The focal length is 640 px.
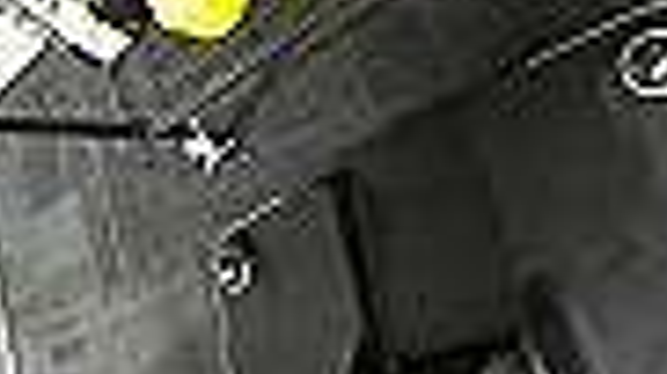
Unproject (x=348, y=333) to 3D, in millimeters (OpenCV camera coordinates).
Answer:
(16, 162, 711)

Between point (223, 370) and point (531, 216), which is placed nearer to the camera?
point (531, 216)

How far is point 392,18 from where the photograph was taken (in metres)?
0.998

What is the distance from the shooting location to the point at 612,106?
548 millimetres

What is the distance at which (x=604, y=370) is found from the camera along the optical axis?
0.536 m

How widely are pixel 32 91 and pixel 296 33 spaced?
1.051 metres

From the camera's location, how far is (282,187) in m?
1.149

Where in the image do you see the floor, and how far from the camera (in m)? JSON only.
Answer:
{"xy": [465, 18], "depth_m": 0.925}

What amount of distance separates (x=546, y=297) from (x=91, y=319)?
124.6 centimetres

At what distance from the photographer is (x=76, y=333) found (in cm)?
157.4

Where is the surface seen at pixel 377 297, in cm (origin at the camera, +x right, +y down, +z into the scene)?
(5.0, 12.4, 72.7)

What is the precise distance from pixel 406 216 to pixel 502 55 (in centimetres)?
31.9

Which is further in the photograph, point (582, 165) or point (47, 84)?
point (47, 84)

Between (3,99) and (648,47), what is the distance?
1696 millimetres

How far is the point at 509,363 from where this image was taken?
532 mm

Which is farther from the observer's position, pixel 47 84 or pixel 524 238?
pixel 47 84

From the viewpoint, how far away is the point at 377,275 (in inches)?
29.00

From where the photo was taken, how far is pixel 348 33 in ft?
3.440
